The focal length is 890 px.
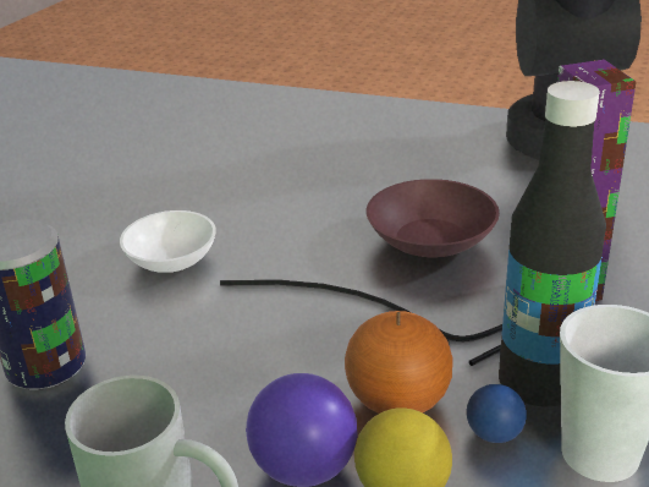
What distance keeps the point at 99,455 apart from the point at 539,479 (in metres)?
0.289

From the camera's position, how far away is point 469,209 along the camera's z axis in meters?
0.859

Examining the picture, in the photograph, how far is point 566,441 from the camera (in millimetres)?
597

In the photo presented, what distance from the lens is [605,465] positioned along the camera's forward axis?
0.582m

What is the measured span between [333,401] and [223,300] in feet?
0.773

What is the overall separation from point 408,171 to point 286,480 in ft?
1.549

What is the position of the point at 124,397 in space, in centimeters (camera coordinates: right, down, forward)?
(-12.8, 9.8, 55.7)

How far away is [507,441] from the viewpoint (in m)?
0.612

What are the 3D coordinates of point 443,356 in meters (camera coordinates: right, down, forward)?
(0.081, 0.078, 0.620)

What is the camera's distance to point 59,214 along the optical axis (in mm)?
918

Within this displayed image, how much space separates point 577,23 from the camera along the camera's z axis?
89.5 centimetres

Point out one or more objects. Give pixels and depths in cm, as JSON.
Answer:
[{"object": "bowl", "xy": [168, 240], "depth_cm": 85.4}, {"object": "bottle", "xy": [553, 247], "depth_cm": 58.1}, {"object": "ball", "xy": [301, 430], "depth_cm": 55.2}]

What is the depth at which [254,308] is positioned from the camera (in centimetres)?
76.5

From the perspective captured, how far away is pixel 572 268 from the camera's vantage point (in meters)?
0.589
